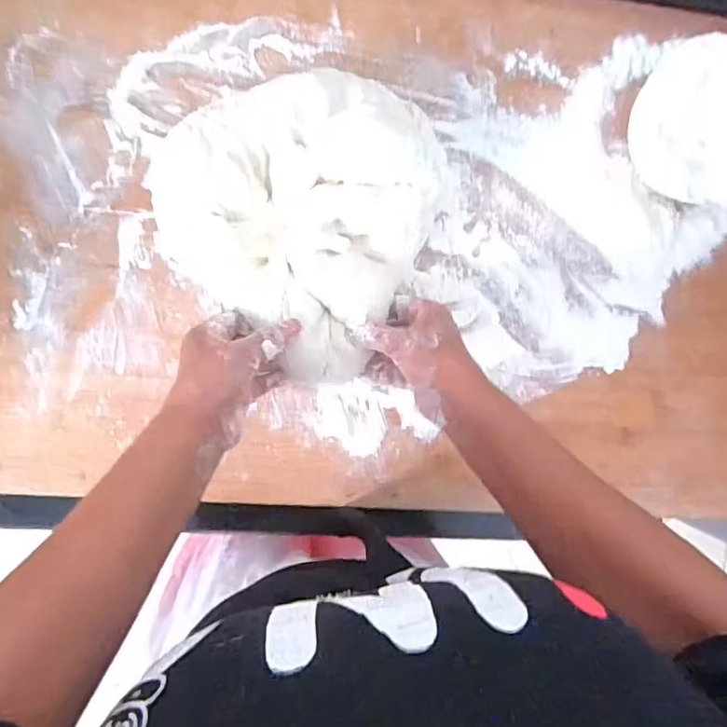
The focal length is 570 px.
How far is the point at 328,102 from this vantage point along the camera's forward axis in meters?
0.444

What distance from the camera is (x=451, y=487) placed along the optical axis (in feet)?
1.783

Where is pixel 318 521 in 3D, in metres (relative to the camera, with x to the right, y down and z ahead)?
(-0.057, 0.200, 0.715)

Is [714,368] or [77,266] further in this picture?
[714,368]

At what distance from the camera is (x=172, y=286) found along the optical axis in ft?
1.672

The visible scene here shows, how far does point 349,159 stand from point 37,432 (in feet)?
1.197

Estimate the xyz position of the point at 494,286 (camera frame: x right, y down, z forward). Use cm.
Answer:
(12.7, -7.5, 55.0)

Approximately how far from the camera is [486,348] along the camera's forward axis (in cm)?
54.9

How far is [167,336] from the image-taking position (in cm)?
51.1

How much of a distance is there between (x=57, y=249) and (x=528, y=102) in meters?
0.456

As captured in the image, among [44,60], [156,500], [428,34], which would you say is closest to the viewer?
[156,500]

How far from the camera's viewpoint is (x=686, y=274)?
0.581m

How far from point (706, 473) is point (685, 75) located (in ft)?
1.269

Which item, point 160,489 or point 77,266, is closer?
point 160,489

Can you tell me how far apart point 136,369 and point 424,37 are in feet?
1.332

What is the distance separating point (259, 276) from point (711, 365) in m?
0.467

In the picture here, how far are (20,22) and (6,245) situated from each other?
0.186m

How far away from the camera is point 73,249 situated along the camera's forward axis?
1.626 feet

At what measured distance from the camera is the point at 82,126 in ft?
1.600

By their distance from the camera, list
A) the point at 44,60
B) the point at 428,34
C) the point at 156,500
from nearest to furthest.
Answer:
the point at 156,500
the point at 44,60
the point at 428,34

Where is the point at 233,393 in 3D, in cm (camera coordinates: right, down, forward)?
(-9.3, 2.2, 40.5)

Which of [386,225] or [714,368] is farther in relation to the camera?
[714,368]

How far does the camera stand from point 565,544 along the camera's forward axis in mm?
362
